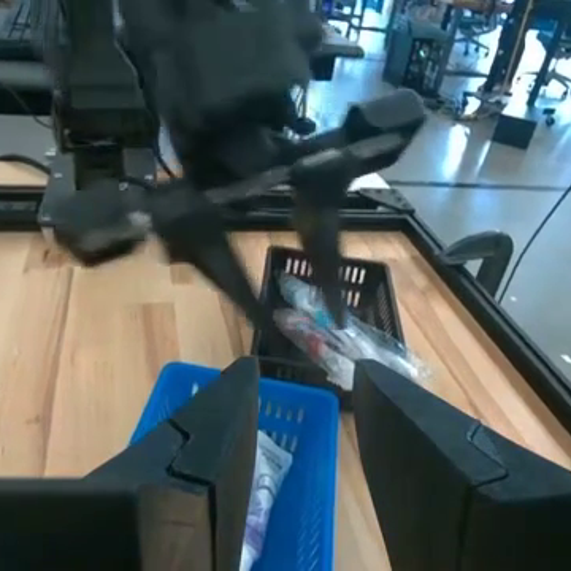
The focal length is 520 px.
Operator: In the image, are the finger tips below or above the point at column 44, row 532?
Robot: above
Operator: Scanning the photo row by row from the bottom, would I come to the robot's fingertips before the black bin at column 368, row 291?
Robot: yes
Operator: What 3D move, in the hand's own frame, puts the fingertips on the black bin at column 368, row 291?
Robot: 84 mm right, 117 mm down and 359 mm forward
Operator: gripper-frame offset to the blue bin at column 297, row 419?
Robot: 9 mm right, 142 mm down and 189 mm forward
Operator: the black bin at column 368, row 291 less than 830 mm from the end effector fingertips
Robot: yes
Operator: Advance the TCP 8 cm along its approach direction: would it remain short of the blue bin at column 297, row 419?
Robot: yes
